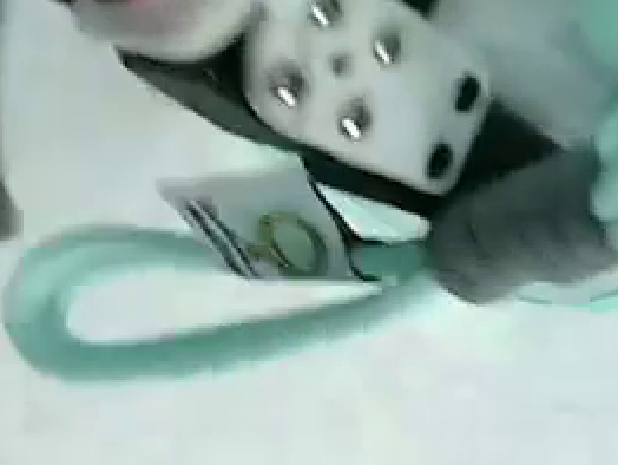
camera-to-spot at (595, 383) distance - 0.360 m
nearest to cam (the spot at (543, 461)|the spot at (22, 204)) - the spot at (22, 204)
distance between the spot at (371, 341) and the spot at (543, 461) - 0.079 m
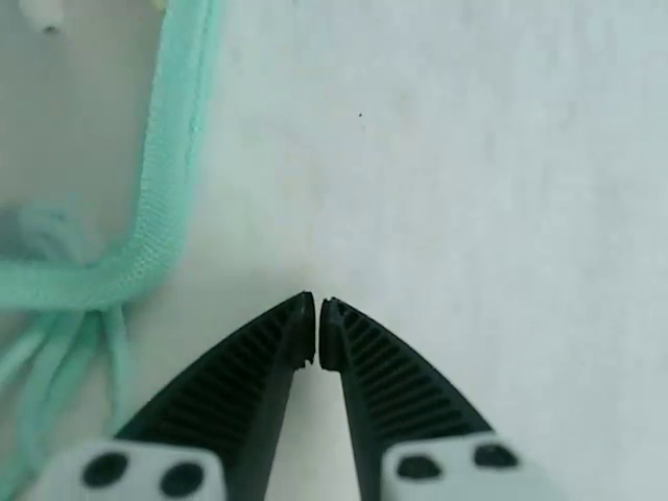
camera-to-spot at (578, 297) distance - 0.150 m
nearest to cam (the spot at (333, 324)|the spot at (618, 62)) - the spot at (333, 324)
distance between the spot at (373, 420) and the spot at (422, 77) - 0.117 m
